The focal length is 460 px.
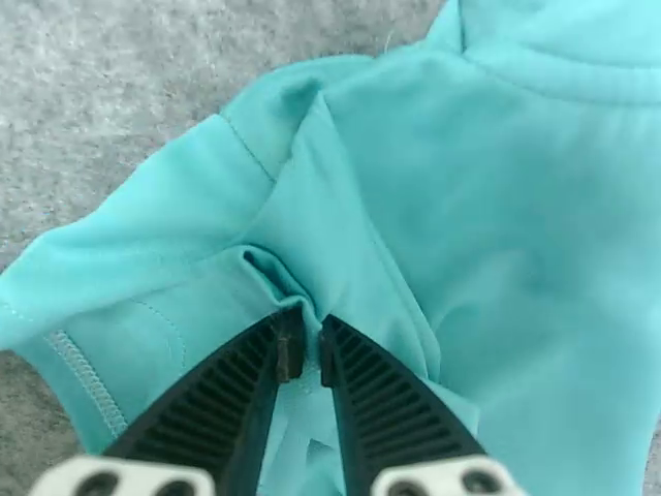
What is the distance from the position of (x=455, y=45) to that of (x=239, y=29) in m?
0.060

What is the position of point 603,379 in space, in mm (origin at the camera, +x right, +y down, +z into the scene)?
(86, 43, 152)

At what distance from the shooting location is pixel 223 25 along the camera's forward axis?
0.420ft

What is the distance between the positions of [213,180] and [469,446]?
9.2 cm

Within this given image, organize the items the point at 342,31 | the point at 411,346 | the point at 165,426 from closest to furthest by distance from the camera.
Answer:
the point at 165,426, the point at 342,31, the point at 411,346

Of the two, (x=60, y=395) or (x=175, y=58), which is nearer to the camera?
(x=175, y=58)

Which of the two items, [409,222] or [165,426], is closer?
[165,426]

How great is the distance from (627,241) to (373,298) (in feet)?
0.253

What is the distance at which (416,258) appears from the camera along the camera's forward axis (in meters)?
0.148

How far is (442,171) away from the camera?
0.453 feet

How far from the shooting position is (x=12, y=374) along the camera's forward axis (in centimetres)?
16.4

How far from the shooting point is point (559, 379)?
0.504ft

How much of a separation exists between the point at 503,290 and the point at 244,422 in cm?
9.5

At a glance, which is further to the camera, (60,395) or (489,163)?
(60,395)

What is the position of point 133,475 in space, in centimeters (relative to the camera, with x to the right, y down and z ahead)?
(-3.0, 3.3, 6.7)

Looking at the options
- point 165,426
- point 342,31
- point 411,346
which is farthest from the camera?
point 411,346

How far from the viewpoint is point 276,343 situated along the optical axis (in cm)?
11.6

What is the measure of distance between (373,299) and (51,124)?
0.351ft

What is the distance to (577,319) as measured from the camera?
0.147 meters

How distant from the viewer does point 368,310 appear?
14.3cm

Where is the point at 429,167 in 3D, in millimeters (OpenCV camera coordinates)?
(26, -24, 137)

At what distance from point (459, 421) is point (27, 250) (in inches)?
4.83

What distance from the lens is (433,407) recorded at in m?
0.091
